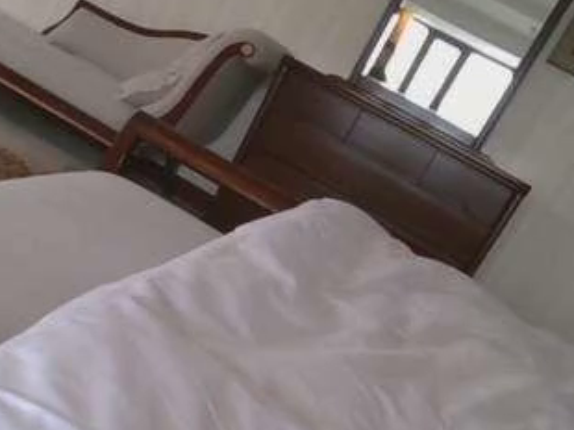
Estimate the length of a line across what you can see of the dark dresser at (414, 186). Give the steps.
True size: about 114.5 cm
Edges: (260, 109), (500, 230)
Size in pixels = sqrt((500 - 260)^2 + (230 - 109)^2) = 269 px
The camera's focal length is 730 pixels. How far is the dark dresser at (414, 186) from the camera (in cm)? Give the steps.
Depth = focal length * true size / size in pixels = 730 * 114.5 / 269 = 310.7 cm
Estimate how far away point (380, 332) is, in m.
0.908
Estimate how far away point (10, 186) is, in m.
1.310
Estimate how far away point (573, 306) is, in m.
3.469
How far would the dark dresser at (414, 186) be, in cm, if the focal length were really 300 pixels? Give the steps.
Depth = focal length * true size / size in pixels = 300 * 114.5 / 269 = 127.7 cm
